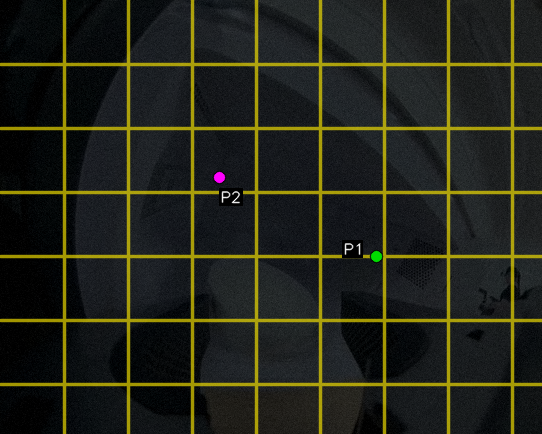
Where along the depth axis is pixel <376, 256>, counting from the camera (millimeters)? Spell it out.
two hundred thirty-four millimetres
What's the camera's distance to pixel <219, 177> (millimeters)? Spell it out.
three hundred eleven millimetres
